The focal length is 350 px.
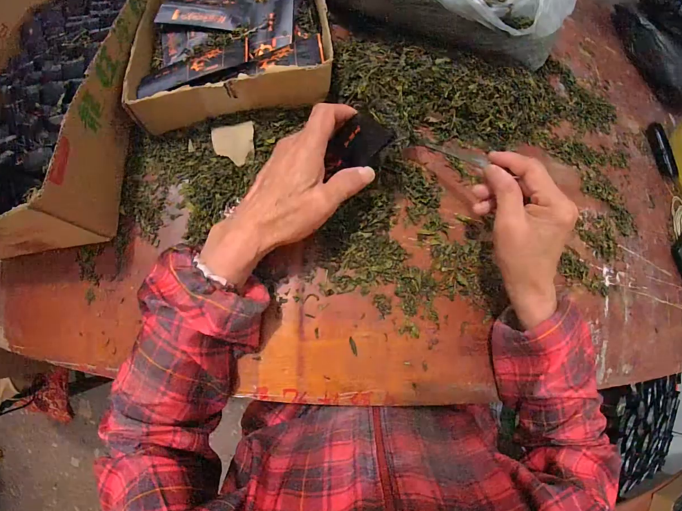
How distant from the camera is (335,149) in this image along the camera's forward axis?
33.2cm

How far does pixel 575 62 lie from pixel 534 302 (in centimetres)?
47.3

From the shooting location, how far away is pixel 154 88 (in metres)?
0.29

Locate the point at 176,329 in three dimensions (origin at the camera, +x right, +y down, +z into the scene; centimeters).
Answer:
(-13.1, 5.7, 24.8)

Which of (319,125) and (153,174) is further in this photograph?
(153,174)

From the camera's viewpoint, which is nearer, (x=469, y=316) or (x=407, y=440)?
(x=407, y=440)

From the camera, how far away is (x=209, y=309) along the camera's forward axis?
9.78 inches

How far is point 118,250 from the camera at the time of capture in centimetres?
31.6

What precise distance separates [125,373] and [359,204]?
273mm

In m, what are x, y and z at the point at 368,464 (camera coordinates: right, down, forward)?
(0.022, 0.181, 0.260)

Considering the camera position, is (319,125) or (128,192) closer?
(319,125)

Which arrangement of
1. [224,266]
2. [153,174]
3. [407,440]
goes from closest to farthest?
[224,266] < [407,440] < [153,174]

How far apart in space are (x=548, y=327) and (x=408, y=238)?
0.544ft

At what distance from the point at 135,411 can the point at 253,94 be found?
0.31m

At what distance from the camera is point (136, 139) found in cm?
33.1

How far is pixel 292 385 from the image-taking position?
0.32 meters

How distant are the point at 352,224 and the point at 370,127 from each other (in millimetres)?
101

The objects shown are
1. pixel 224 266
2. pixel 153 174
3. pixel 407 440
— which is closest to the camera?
pixel 224 266

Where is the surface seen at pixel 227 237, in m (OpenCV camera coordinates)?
(-0.090, -0.015, 0.263)

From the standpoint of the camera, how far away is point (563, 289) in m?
0.36

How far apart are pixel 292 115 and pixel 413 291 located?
225mm

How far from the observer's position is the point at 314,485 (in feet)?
0.80

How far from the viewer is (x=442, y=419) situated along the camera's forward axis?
1.110 feet
